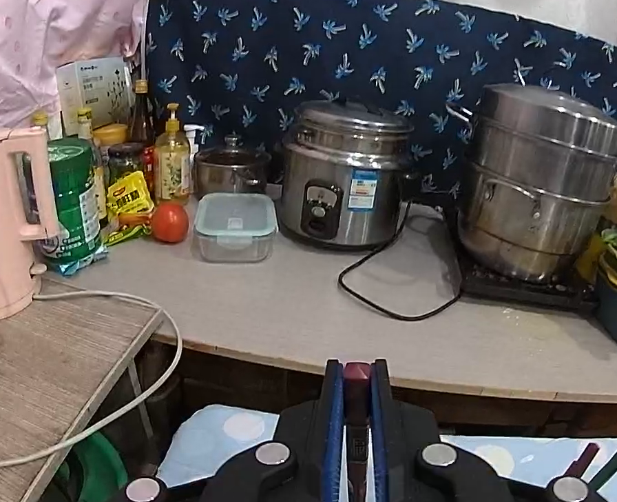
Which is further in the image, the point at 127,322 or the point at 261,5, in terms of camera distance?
the point at 261,5

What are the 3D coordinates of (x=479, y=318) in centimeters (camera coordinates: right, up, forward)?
(27.9, -11.0, 64.9)

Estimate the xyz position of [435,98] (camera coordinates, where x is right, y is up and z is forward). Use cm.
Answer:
(28.9, 35.8, 91.1)

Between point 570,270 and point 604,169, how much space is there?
0.218 m

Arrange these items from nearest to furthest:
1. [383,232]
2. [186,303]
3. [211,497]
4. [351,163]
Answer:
[211,497], [186,303], [351,163], [383,232]

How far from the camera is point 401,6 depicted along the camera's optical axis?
0.828 metres

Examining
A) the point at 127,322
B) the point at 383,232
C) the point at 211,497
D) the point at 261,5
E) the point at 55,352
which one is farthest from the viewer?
the point at 261,5

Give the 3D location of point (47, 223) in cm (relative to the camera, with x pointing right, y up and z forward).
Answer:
(-36.1, 3.9, 50.2)

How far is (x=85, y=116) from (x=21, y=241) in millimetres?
327

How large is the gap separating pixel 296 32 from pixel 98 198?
0.575 m

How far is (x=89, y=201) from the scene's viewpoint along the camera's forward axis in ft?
2.117

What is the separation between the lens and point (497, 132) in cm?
63.0

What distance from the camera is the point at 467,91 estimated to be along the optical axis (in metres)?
0.884

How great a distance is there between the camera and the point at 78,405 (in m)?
0.386

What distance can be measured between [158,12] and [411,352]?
3.305 ft

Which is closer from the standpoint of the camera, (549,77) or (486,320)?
(486,320)

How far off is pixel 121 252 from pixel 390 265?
508 millimetres

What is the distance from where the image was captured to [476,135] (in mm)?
683

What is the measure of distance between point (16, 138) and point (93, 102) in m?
0.480

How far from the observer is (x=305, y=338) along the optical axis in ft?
1.889

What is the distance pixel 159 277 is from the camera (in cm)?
68.0

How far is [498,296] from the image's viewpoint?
2.246 ft

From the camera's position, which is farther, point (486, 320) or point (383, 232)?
point (383, 232)
